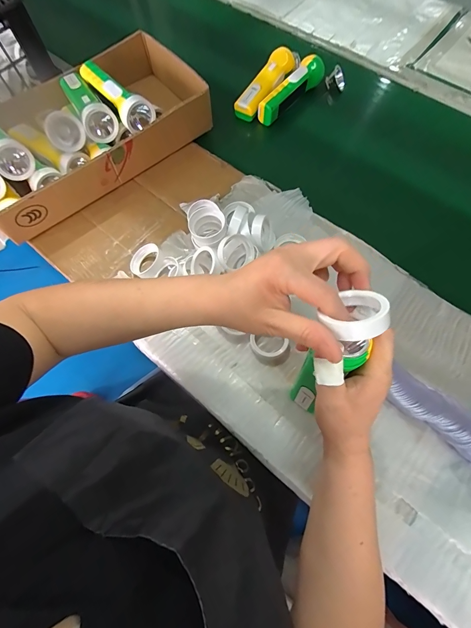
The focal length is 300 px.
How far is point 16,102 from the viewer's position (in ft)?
1.767

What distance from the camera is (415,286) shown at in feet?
1.475

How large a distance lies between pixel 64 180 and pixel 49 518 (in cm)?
45.0

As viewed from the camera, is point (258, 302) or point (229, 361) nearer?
point (258, 302)

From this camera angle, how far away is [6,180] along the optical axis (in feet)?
1.465

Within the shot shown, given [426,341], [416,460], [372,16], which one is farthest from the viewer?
[372,16]

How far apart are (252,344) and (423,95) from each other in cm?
64.9

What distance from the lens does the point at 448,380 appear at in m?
0.395

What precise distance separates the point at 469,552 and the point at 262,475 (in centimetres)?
24.3

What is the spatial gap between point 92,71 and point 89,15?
2.563 ft

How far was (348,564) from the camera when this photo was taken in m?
0.260

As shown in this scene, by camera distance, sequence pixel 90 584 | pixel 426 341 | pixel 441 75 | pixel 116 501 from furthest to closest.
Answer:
pixel 441 75
pixel 426 341
pixel 116 501
pixel 90 584

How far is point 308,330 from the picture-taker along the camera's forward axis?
22.6 centimetres

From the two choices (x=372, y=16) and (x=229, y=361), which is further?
(x=372, y=16)

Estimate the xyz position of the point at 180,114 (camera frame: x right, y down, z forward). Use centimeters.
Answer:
(-9.2, -33.5, 50.1)

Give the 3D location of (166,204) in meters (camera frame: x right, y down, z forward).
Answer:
(-0.119, -0.190, 0.517)

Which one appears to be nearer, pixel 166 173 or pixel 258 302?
pixel 258 302

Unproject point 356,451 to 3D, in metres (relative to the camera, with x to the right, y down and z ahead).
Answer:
(0.111, 0.126, 0.274)

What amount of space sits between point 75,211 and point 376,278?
1.636ft

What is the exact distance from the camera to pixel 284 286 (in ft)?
0.764

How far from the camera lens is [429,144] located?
65.9 cm

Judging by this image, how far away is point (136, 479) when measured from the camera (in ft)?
0.690

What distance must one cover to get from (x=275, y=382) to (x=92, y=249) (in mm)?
357
